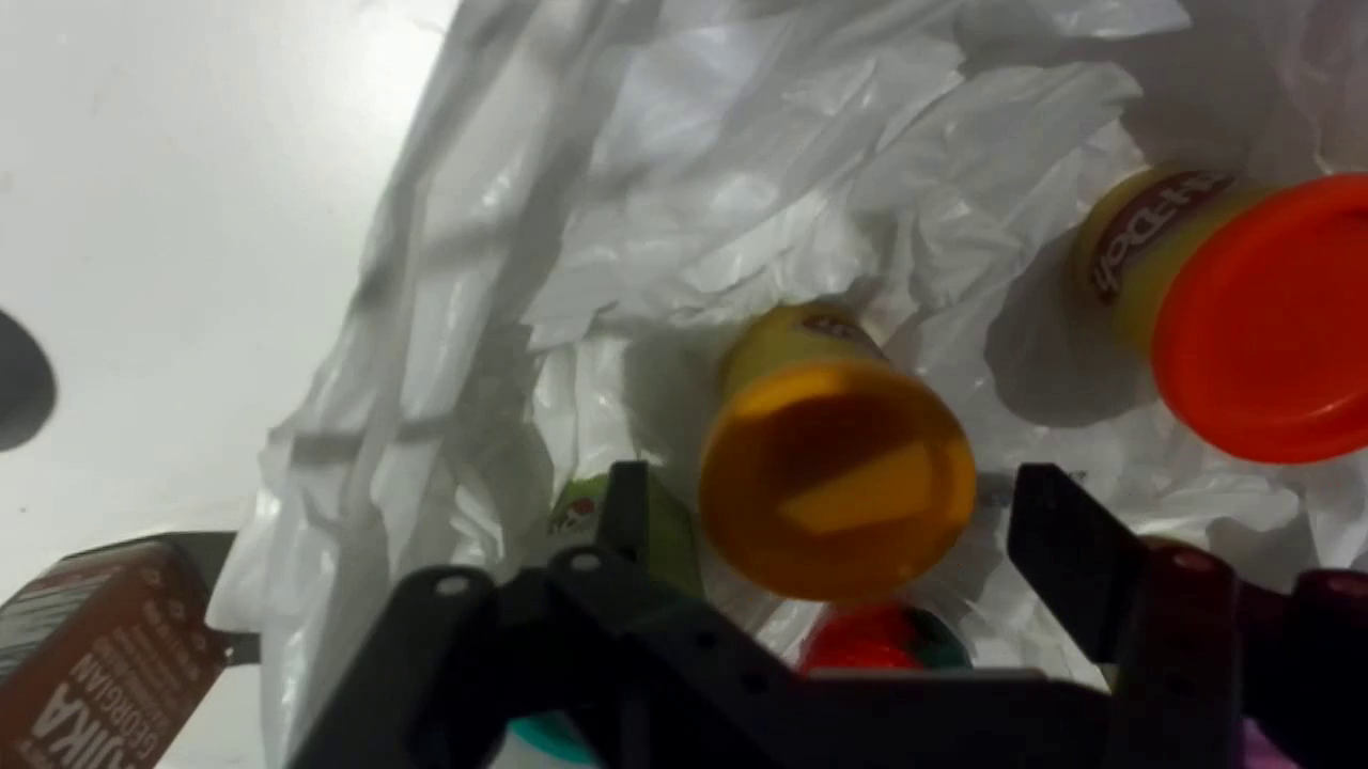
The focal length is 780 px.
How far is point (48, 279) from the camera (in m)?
0.184
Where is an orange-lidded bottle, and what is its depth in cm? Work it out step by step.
Location: (823, 481)
Edge pixels: (729, 564), (906, 376)
Apparent size = √((906 - 729)² + (564 - 376)²) = 258 px
Actual size ≈ 4.9 cm
Distance = focal length × actual size / apparent size = 780 × 4.9 / 258 = 14.8 cm
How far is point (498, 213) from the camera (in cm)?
12.7
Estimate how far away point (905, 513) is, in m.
0.147
